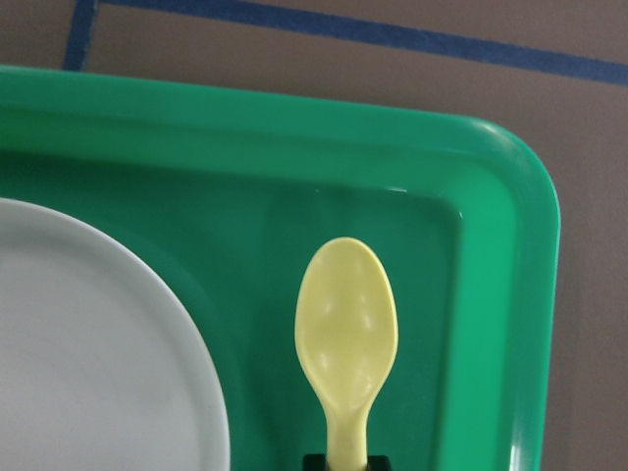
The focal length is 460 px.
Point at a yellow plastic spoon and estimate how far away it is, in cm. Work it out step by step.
Position in the image: (345, 335)
Endpoints: (296, 354), (396, 354)
Span in pixels = 396 - 296 = 100 px
True span: about 3.5 cm
Distance from the camera = focal length * true span / span in pixels = 460 * 3.5 / 100 = 16.1 cm
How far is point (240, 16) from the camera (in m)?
0.193
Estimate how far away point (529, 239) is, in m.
0.163
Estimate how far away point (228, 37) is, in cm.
19.2
